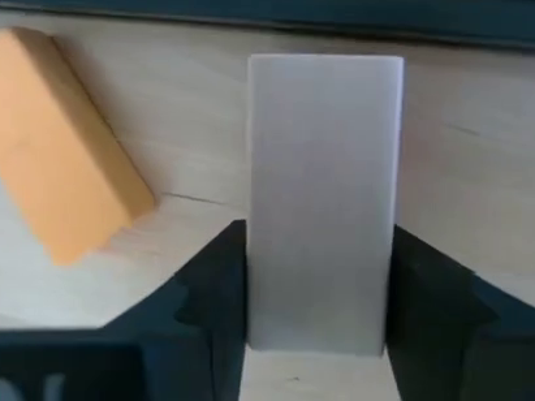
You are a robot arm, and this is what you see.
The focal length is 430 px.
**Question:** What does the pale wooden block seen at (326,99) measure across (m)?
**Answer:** Around 0.027 m

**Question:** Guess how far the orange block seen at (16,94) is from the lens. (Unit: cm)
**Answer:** Around 10.6 cm

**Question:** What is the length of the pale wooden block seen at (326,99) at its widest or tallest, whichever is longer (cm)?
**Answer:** Around 5.7 cm

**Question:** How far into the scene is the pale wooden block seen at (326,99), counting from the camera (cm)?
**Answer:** Around 7.6 cm

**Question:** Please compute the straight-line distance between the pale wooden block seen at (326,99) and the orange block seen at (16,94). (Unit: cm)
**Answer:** Around 8.1 cm

